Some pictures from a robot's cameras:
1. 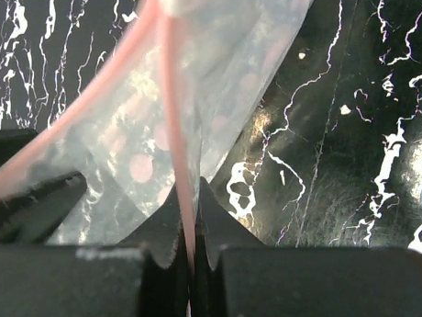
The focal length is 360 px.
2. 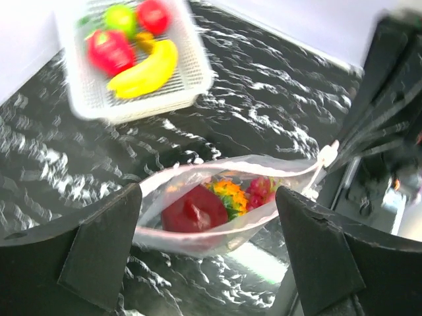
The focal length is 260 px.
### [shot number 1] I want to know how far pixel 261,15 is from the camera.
approx. 17.7 cm

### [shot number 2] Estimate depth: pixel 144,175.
approx. 53.0 cm

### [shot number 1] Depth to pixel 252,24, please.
approx. 17.8 cm

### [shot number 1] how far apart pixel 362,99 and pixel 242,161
approx. 9.7 cm

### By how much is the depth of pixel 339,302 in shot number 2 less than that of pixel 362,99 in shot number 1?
16.6 cm

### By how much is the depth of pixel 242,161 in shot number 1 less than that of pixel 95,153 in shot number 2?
25.7 cm

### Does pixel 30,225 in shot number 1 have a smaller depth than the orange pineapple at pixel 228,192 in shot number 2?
yes

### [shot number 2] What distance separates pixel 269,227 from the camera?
approx. 50.9 cm

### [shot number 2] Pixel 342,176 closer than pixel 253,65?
yes

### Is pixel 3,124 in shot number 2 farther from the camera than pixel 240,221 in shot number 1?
yes

